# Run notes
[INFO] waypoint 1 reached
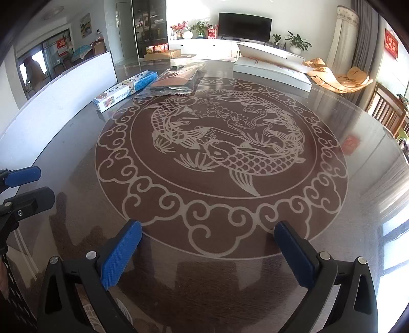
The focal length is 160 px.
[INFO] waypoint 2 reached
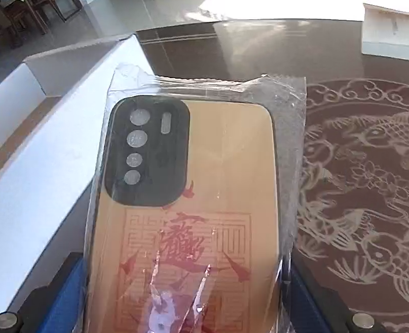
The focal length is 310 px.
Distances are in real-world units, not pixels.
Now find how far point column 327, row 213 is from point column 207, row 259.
Around 19.3 cm
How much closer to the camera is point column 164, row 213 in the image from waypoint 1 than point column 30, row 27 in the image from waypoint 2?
362.0 cm
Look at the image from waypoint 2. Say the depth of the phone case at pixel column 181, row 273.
Around 9.7 cm
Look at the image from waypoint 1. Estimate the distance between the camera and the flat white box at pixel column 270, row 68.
Around 30.1 cm
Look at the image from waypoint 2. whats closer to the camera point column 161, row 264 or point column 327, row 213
Point column 161, row 264
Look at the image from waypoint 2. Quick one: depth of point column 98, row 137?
Around 37.7 cm
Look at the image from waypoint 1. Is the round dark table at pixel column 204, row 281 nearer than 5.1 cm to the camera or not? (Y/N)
N
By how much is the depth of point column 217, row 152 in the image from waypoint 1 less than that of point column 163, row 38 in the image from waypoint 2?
47.8 cm
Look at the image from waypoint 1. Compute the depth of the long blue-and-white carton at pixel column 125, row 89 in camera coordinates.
Around 23.5 cm
